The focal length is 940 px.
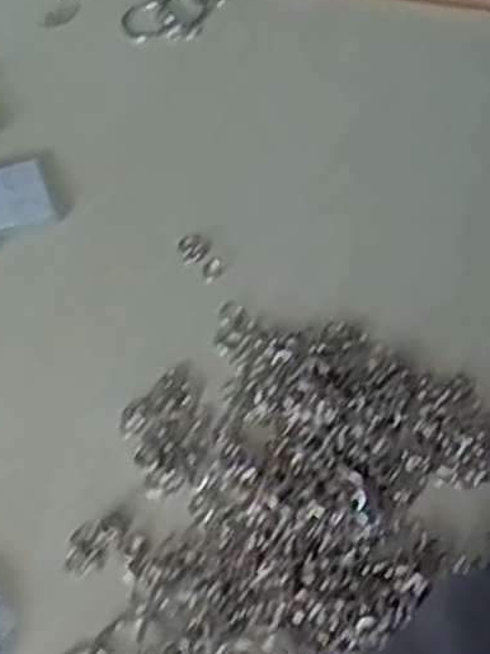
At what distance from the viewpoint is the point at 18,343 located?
346mm

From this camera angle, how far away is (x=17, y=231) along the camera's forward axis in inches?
14.62

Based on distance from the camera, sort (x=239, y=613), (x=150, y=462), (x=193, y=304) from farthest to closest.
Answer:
(x=193, y=304) > (x=150, y=462) > (x=239, y=613)

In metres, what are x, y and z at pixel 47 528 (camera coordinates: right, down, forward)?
(-0.062, 0.063, 0.310)

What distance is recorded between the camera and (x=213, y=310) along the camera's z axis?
1.147 ft

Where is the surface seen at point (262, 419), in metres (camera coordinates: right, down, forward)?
(0.006, 0.031, 0.322)

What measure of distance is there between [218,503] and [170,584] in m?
0.028

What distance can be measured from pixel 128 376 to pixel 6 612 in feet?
0.275

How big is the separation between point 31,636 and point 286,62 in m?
0.276

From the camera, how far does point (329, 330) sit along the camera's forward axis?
338 mm

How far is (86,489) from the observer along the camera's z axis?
31.6cm

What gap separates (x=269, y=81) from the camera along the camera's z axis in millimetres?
446

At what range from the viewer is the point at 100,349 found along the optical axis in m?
0.345

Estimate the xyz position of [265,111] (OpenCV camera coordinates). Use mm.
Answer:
(10, -105, 450)

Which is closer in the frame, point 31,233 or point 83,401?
point 83,401

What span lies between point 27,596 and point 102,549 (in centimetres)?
2.5

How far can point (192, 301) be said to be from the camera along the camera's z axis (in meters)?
0.353

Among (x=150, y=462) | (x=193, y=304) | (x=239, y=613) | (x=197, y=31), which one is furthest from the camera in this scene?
(x=197, y=31)

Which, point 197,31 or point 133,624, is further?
point 197,31

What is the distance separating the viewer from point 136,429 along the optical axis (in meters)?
0.325

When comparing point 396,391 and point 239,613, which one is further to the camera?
point 396,391

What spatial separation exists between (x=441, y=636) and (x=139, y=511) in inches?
5.44

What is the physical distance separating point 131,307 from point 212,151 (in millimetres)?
139
